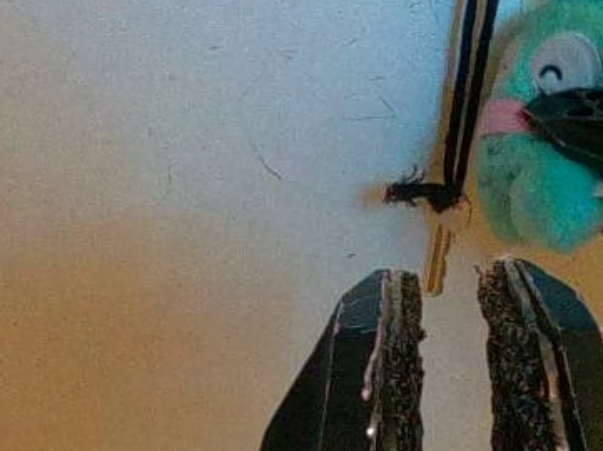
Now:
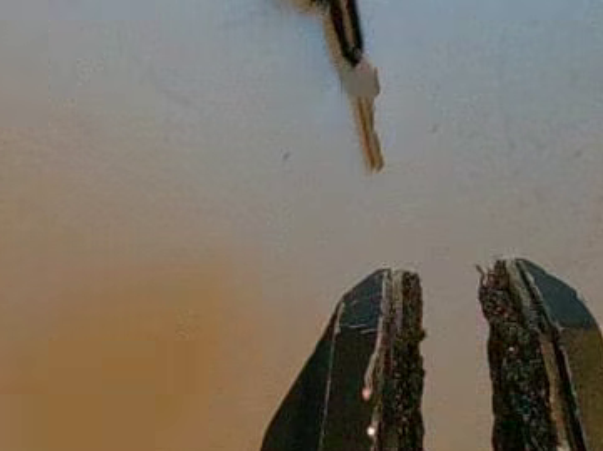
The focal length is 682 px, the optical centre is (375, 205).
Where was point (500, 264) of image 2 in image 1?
on the gripper
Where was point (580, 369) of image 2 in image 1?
on the gripper
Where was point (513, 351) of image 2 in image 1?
on the gripper
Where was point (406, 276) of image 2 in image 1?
on the gripper
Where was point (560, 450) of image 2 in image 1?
on the gripper
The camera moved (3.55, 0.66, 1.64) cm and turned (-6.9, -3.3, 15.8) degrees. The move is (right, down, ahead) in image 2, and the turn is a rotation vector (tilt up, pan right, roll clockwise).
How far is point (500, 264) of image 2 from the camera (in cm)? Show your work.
Match in image 1: it moves with the camera, so can't triangulate
Estimated depth ≈ 10.5 cm
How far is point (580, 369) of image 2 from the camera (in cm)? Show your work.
Match in image 1: it moves with the camera, so can't triangulate
Estimated depth ≈ 7.7 cm
